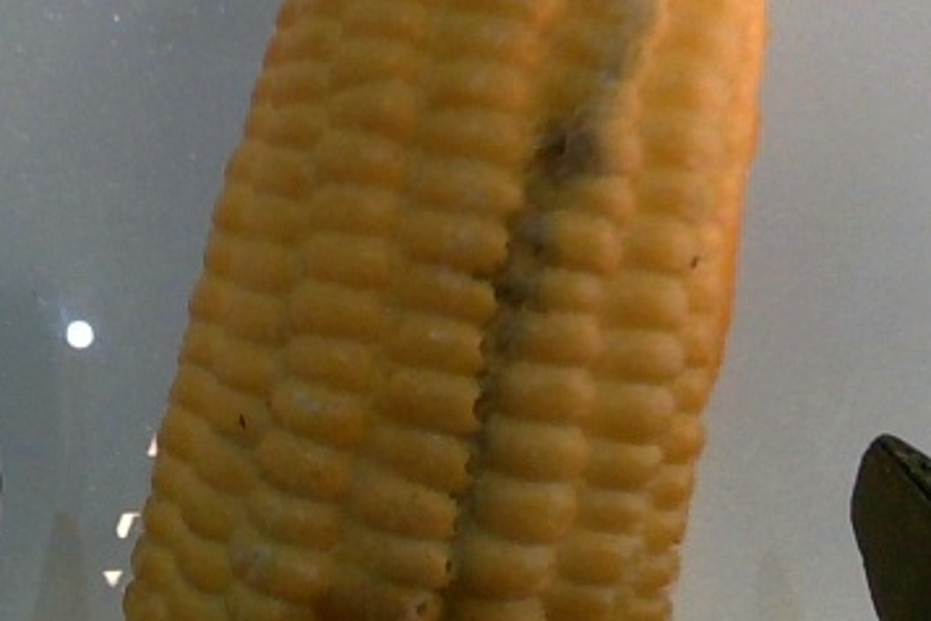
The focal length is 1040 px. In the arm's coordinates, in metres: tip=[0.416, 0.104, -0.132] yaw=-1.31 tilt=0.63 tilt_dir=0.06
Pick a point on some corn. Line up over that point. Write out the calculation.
Corn: at (405, 562)
Spot straight below the gripper: (421, 467)
Gap right in the picture ≈ -0.008 m
Gap up in the picture ≈ -0.002 m
Picture right, in the arm's axes = (cos(yaw), sin(yaw)) = (cos(-1.31), sin(-1.31)) = (0.258, -0.966)
Picture up, in the arm's axes = (-sin(yaw), cos(yaw)) = (0.966, 0.258)
Move = gap right × picture right + gap up × picture up = -0.008 × (0.258, -0.966) + (-0.002) × (0.966, 0.258) = (-0.004, 0.007) m
New position = tip + move = (0.416, 0.104) + (-0.004, 0.007) = (0.412, 0.111) m
Length of the move = √((-0.004)² + 0.007²) = 0.008 m
Lined up before the move (within 0.02 m)? 0.008 < 0.02, so yes
